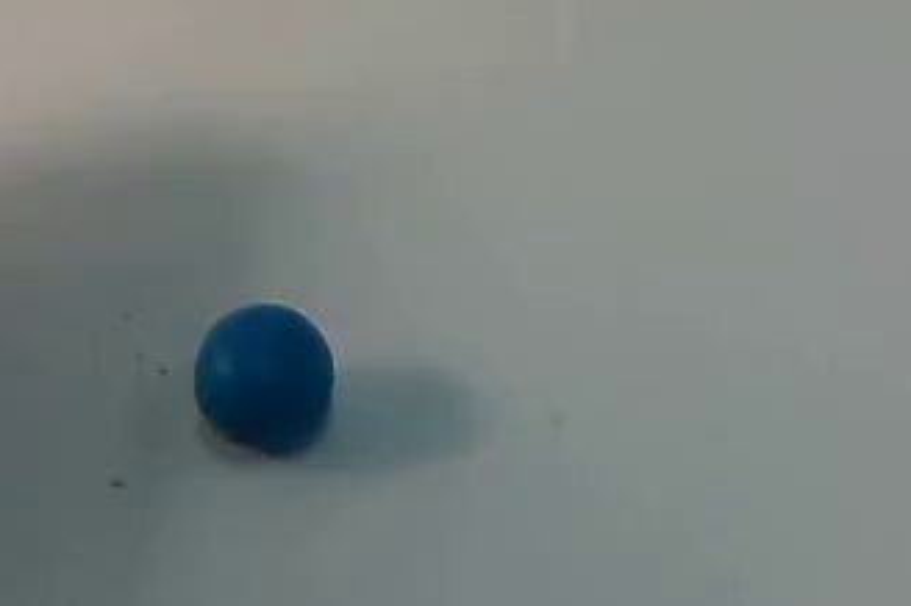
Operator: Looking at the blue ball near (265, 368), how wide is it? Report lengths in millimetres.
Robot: roughly 39 millimetres
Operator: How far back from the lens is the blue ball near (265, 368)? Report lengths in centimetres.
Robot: roughly 47.9 centimetres
